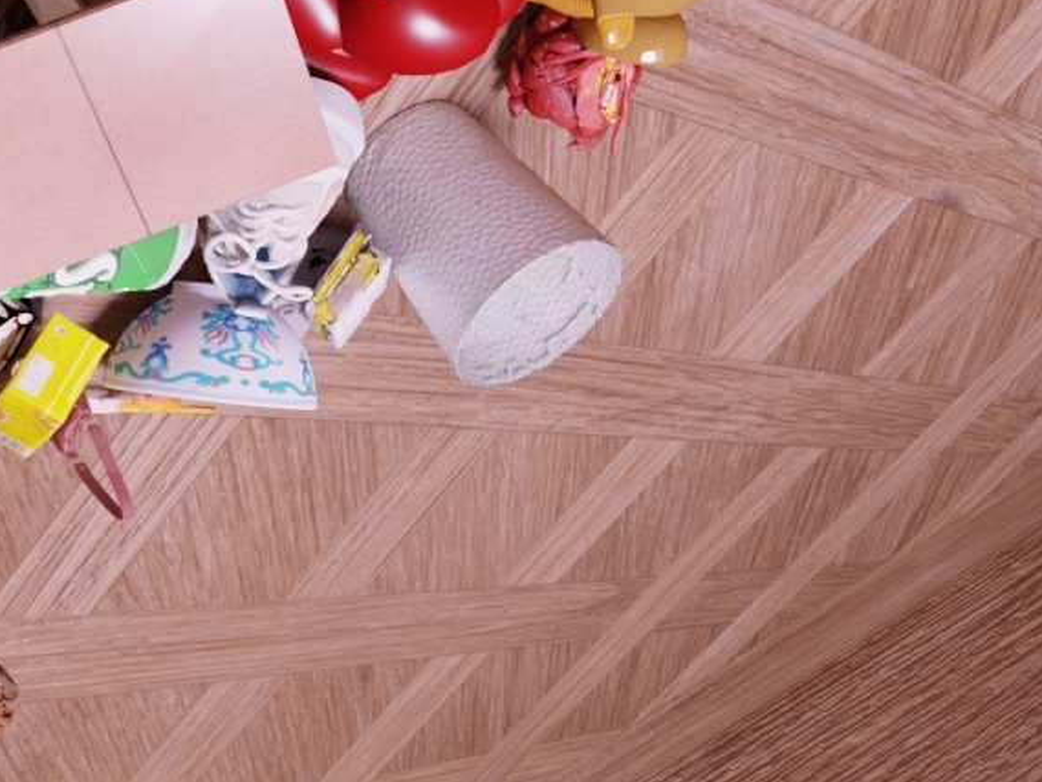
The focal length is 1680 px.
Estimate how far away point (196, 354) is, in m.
1.08
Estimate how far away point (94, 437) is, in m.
1.09
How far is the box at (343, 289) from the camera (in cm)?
112.6
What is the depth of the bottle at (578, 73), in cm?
112.6
